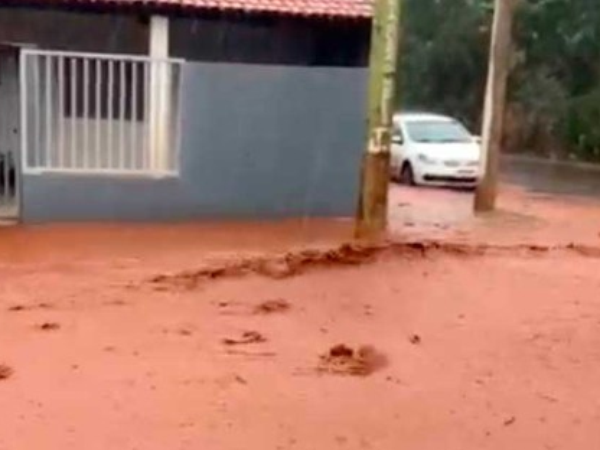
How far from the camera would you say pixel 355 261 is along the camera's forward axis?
10613 mm

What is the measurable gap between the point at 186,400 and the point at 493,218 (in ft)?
32.8

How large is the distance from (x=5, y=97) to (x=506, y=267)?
6504 millimetres

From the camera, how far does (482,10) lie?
31.7m

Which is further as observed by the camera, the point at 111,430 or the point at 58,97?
the point at 58,97

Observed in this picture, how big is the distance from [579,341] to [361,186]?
4.84 meters

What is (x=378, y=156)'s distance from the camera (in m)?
11.7

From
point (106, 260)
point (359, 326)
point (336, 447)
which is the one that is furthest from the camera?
point (106, 260)

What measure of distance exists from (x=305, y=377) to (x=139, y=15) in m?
7.93

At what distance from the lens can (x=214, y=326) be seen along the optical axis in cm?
773

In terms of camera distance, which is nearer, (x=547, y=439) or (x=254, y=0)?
(x=547, y=439)

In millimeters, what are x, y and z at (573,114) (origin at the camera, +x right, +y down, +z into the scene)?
(8074, -3261, 30709)

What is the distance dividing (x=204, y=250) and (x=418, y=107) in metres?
25.0

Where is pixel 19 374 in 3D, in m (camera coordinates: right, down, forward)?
(-1.72, 0.92, 6.32)

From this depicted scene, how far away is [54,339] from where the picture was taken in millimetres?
7181

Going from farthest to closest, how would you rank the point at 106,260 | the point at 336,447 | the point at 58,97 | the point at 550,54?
the point at 550,54 → the point at 58,97 → the point at 106,260 → the point at 336,447

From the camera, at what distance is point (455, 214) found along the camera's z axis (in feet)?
51.2

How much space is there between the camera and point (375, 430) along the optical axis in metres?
5.56

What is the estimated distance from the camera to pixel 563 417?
591cm

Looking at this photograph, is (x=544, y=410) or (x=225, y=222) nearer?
(x=544, y=410)

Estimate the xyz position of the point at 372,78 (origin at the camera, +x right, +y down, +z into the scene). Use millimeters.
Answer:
(814, -1638, 11570)

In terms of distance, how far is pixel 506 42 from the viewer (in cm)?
1532

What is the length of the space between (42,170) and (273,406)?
23.9 ft
